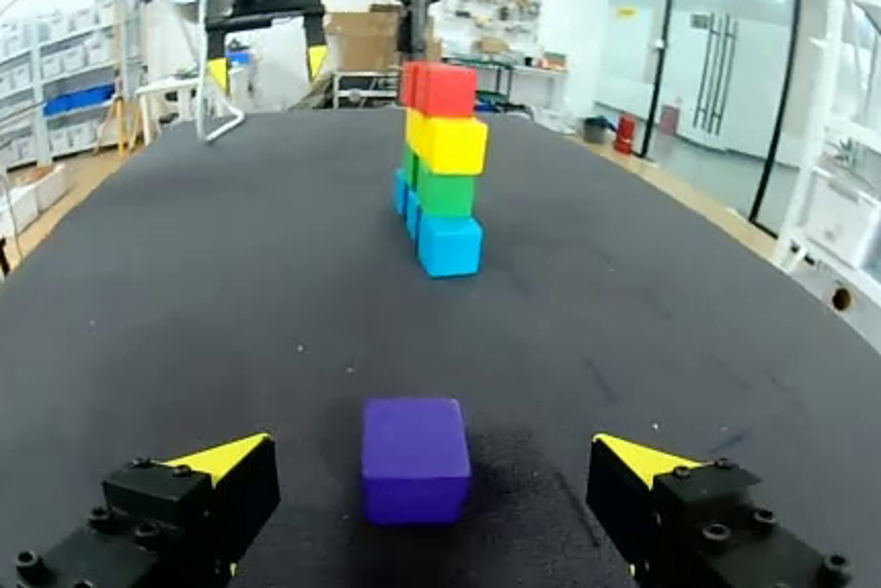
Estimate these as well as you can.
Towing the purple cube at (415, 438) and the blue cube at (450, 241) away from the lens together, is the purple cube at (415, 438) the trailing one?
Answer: yes
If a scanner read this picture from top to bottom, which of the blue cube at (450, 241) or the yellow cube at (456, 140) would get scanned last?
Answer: the blue cube
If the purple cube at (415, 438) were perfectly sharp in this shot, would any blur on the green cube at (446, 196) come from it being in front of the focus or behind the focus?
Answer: behind the focus
